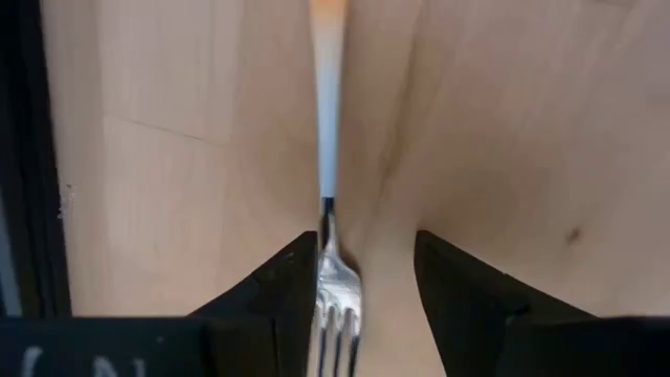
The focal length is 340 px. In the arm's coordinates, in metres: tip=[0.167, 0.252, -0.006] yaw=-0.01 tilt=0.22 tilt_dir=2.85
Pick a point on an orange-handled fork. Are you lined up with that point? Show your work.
Orange-handled fork: at (334, 266)
Going straight down, the gripper lands at: (370, 246)
Error right in the picture ≈ -0.012 m
Error up in the picture ≈ -0.009 m
Picture right, in the arm's axes = (cos(yaw), sin(yaw)) = (cos(-0.01), sin(-0.01)) = (1.000, -0.010)
Picture up, in the arm's axes = (-sin(yaw), cos(yaw)) = (0.010, 1.000)
Move = error right × picture right + error up × picture up = -0.012 × (1.000, -0.010) + (-0.009) × (0.010, 1.000) = (-0.012, -0.009) m
Goal = tip + move = (0.167, 0.252) + (-0.012, -0.009) = (0.155, 0.243) m
Distance to move = √((-0.012)² + (-0.009)²) = 0.015 m
Lined up (within 0.02 m)? 0.015 < 0.02, so yes
